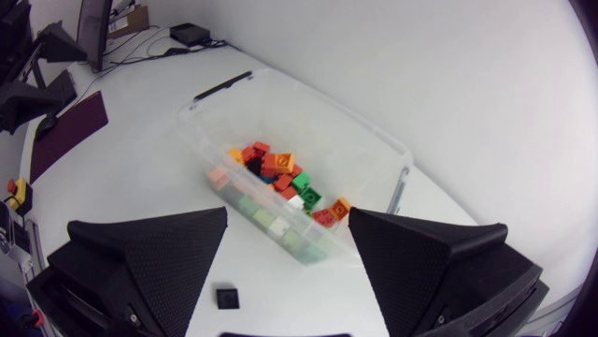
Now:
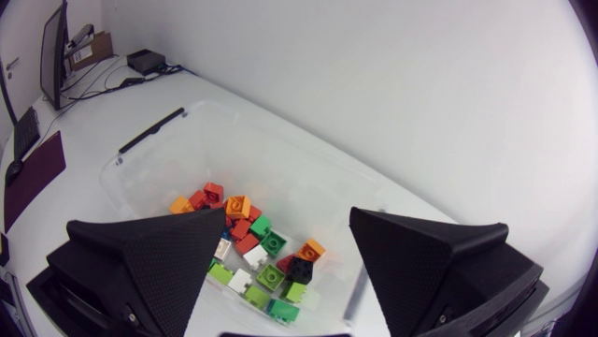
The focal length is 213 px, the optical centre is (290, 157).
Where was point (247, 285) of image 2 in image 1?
[285, 230]
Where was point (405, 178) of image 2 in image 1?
[425, 164]
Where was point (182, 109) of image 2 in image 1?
[250, 73]
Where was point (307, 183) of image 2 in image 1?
[348, 144]
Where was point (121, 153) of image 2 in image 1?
[197, 99]
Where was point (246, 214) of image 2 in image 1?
[290, 170]
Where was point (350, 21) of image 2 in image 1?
[390, 19]
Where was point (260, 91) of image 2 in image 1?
[302, 71]
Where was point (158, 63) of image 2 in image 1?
[202, 36]
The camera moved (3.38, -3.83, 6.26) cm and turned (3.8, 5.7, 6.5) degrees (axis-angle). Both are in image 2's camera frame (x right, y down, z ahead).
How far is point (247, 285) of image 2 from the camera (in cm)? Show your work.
In image 1: (285, 230)
Lens distortion: too large to triangulate
Estimated depth: about 25.4 cm
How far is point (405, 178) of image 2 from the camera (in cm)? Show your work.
In image 1: (425, 164)
Lens distortion: too large to triangulate
Estimated depth: about 47.8 cm
